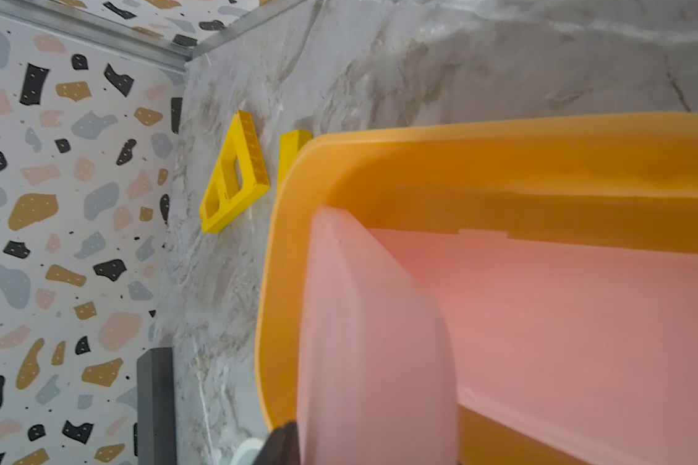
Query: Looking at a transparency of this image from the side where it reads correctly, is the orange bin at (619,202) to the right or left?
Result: Right
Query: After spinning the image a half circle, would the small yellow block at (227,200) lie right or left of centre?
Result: Right
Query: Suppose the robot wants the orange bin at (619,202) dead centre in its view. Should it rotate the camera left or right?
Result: Right
